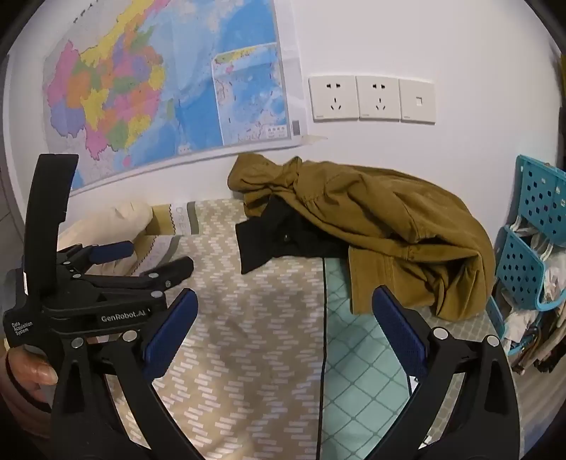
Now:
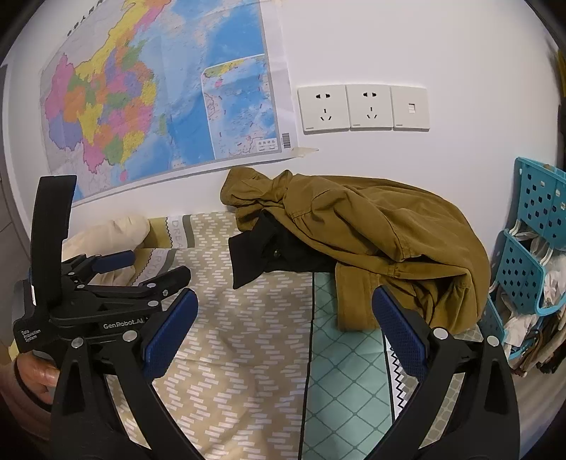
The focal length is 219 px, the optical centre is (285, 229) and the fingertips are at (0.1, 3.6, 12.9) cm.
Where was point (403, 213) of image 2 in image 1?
[416, 197]
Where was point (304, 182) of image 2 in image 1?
[316, 166]
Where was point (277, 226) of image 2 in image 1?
[288, 210]
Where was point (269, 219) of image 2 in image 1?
[280, 203]
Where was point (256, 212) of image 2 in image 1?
[265, 197]
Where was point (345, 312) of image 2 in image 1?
[359, 295]
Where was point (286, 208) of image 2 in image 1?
[297, 192]
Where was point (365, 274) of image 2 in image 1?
[378, 257]
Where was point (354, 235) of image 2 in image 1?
[367, 217]
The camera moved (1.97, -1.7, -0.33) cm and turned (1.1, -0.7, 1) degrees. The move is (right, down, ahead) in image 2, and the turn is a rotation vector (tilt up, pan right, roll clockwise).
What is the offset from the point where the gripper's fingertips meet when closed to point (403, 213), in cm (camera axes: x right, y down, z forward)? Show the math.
Match in image 1: (416, 197)
Lens distortion: too large to triangulate
Depth ≈ 20.6 cm
Right of the camera ≈ 12.5 cm
Down from the camera ≈ -1.7 cm
From the fingertips = (right, down, depth) - fingertips = (12.5, -1.7, 20.6) - (0.1, 3.6, 12.9) = (12.4, -5.3, 7.7) cm
Between the fingers? no
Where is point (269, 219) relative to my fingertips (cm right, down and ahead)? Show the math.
Match in image 1: (280, 203)
Lens distortion: small
With the camera's turn undone = (280, 203) rotated by (-1.1, 0.7, -1) degrees = (282, 207)
Parallax in x = 282 - 269 = 13 px
Pixels from centre = 282 - 285 = -3 px
Depth = (focal length × move right - pixels from centre × move ahead) / parallax = (219 × 1.97 - (-3) × (-0.33)) / 13 = (431.43 - 0.99) / 13 = 430.44 / 13 = 33.1 cm
Right of the camera = (x - centre x) × depth / focal length = (269 - 285) × 33.1 / 219 = -2.4 cm
Down from the camera = (y - centre y) × depth / focal length = (219 - 229) × 33.1 / 219 = -1.5 cm
From the fingertips = (right, down, depth) - fingertips = (-2.4, -1.5, 33.1) - (0.1, 3.6, 12.9) = (-2.5, -5.1, 20.2) cm
Between the fingers? no
